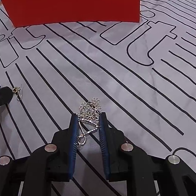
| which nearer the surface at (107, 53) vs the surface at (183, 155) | the surface at (183, 155) |
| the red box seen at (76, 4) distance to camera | 0.184 m |
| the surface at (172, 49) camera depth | 0.166 m |
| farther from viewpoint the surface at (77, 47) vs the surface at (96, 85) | the surface at (77, 47) |
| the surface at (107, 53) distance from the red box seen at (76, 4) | 0.089 m |
